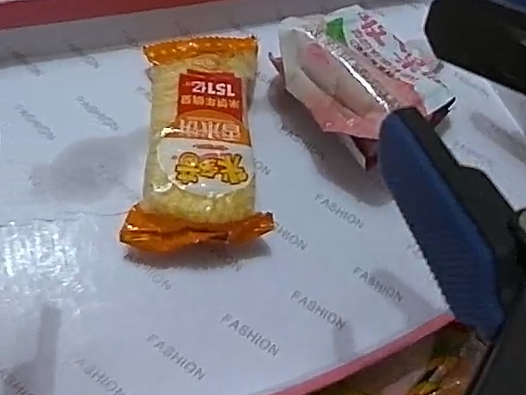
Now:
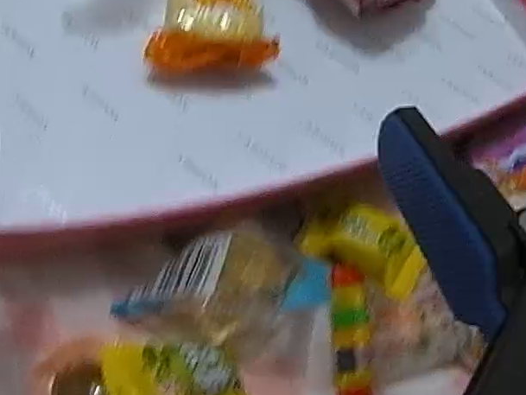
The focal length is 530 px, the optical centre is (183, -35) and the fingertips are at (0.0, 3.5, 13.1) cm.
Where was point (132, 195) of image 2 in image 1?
out of view
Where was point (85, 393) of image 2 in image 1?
out of view
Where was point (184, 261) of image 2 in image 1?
out of view
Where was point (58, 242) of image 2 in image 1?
out of view
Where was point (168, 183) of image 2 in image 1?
[149, 385]
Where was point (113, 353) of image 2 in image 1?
out of view
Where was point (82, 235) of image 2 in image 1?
out of view
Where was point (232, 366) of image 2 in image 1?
out of view
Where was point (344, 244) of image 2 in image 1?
out of view
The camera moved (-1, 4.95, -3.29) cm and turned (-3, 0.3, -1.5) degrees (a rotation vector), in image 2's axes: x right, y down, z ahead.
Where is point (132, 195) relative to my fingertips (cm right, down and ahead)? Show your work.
Match in image 1: out of view, so can't triangulate
Depth by eye ≈ 17.0 cm
Right of the camera ≈ -1.8 cm
Down from the camera ≈ 7.9 cm
Offset = (right, down, depth) - fingertips = (-1.8, 7.9, 17.0) - (0.0, 3.5, 13.1) = (-1.8, 4.4, 3.9) cm
Between the fingers? no
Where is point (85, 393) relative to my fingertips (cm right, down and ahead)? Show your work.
Match in image 1: out of view, so can't triangulate
Depth by eye ≈ 11.1 cm
Right of the camera ≈ -2.8 cm
Down from the camera ≈ 12.0 cm
Offset = (right, down, depth) - fingertips = (-2.8, 12.0, 11.1) - (0.0, 3.5, 13.1) = (-2.8, 8.5, -2.0) cm
Between the fingers? no
